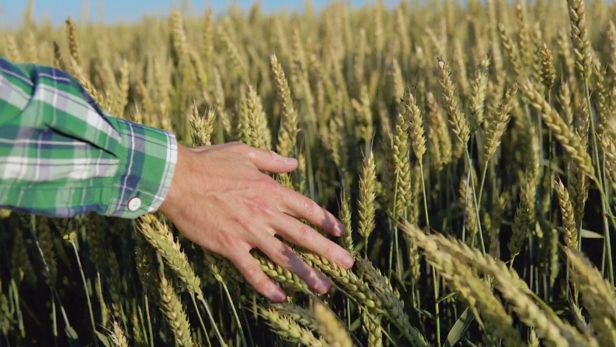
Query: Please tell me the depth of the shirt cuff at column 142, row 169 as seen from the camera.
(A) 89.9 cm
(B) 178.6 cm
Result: A
